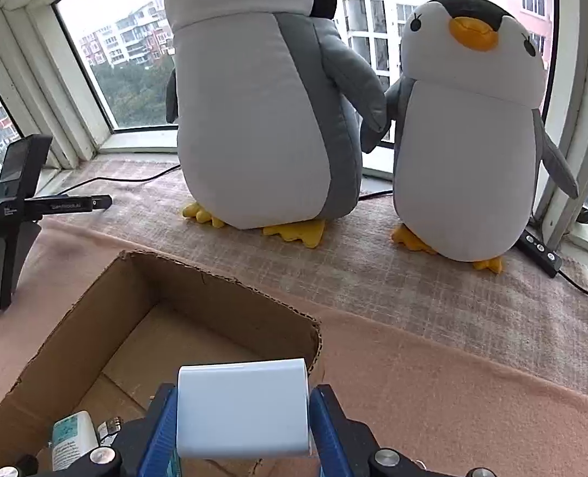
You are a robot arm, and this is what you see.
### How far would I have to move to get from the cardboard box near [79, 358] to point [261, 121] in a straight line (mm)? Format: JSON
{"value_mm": 226}

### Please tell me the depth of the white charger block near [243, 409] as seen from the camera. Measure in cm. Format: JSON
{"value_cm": 9.8}

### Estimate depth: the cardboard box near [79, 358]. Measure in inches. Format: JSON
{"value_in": 7.9}

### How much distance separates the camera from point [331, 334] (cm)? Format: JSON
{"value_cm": 23.2}

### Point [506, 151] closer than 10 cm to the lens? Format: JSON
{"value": false}

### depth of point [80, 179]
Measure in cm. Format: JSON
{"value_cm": 47.8}

